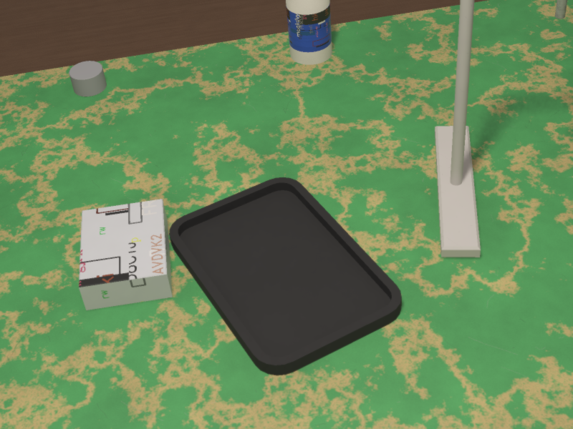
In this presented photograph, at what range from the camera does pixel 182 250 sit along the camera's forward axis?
0.74 m

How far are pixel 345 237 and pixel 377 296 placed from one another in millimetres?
62

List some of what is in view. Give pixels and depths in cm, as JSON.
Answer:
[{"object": "box", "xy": [124, 254], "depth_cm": 72.2}, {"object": "cylinder", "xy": [87, 79], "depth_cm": 92.4}, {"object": "tray", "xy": [284, 274], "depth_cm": 72.7}]

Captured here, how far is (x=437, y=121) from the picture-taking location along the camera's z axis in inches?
33.99

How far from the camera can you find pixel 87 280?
2.310 ft

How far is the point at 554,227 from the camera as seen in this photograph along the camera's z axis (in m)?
0.75

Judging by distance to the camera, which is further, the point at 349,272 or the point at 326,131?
the point at 326,131

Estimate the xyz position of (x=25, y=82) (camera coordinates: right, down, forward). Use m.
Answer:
(-0.273, -0.138, 0.967)

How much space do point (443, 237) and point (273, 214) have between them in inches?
5.70

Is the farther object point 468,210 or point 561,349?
point 468,210

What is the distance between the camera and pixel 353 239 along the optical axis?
73.8 cm

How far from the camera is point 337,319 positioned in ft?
2.26

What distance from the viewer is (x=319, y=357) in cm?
66.4

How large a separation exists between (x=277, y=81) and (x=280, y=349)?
0.35m

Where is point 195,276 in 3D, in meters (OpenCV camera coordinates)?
(-0.072, 0.049, 0.728)

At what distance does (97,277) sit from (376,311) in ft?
0.70

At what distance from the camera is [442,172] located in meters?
0.79

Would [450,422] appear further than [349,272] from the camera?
No
